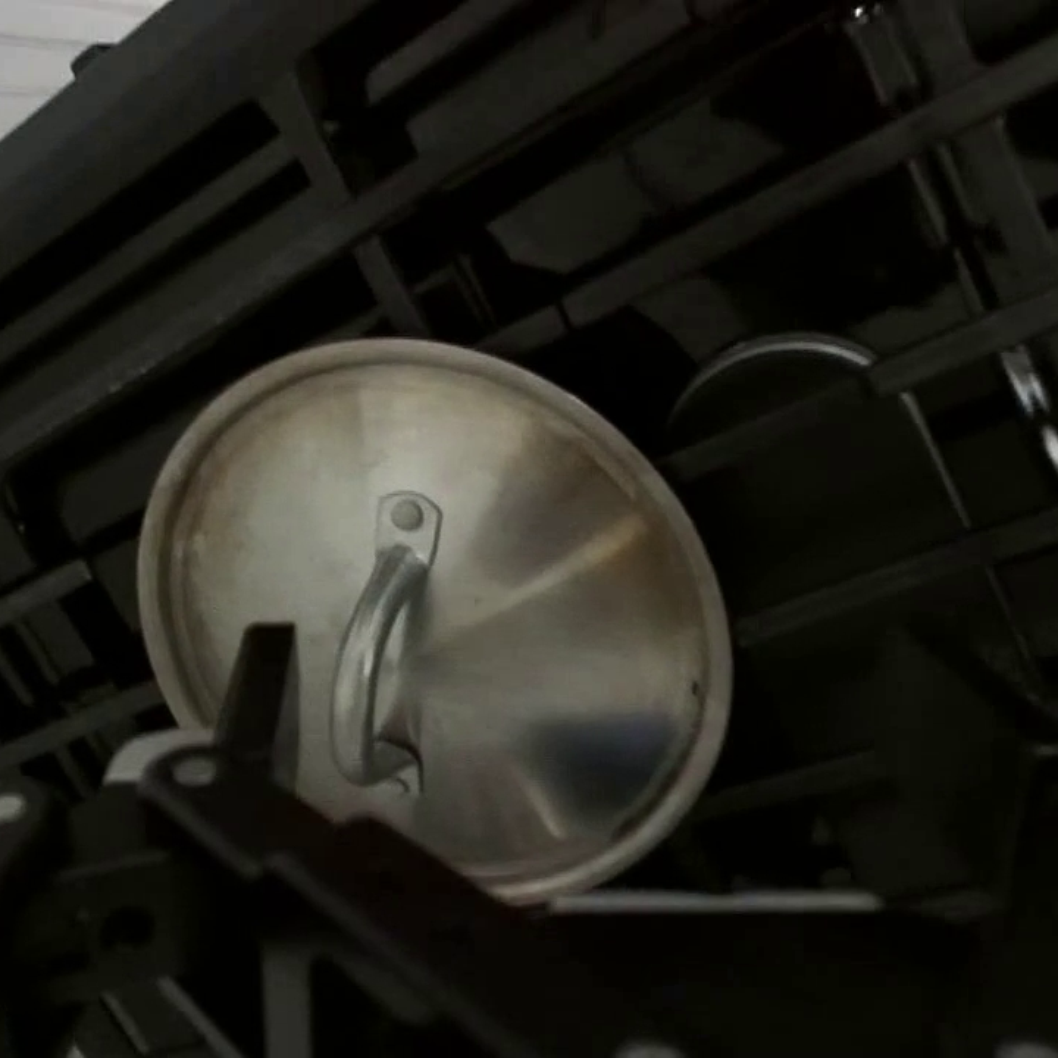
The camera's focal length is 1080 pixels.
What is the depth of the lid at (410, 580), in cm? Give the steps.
Physical size ≈ 17.8 cm
Opposite edges: (183, 438), (711, 769)
Size in pixels = √((711 − 183)² + (769 − 438)²) = 623 px
Distance = focal length × physical size / size in pixels = 1080 × 17.8 / 623 = 30.9 cm
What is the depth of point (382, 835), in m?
0.096
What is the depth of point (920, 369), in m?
0.257
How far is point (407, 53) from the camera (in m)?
0.286
